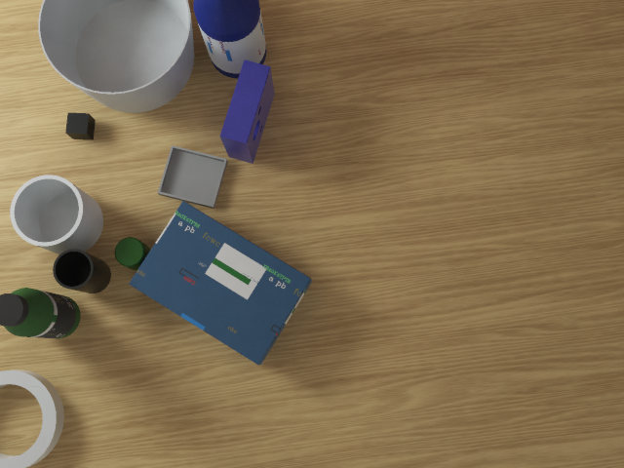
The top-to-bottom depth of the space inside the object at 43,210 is 0.07 meters.
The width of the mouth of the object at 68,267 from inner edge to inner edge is 0.04 meters.
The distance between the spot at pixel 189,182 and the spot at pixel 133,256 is 0.11 meters.
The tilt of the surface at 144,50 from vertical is 90 deg.
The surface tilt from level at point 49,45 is 84 deg.
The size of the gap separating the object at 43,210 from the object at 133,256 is 0.03 meters.
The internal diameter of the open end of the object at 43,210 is 0.07 meters.
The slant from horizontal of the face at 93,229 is 90 deg.
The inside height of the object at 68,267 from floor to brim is 0.06 meters.
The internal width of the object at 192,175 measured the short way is 0.05 meters.
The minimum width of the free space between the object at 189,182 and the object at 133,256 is 0.06 meters.
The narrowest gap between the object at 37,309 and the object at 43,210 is 0.04 meters.
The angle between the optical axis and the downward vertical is 9 deg.
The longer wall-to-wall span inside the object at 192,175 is 0.06 meters.
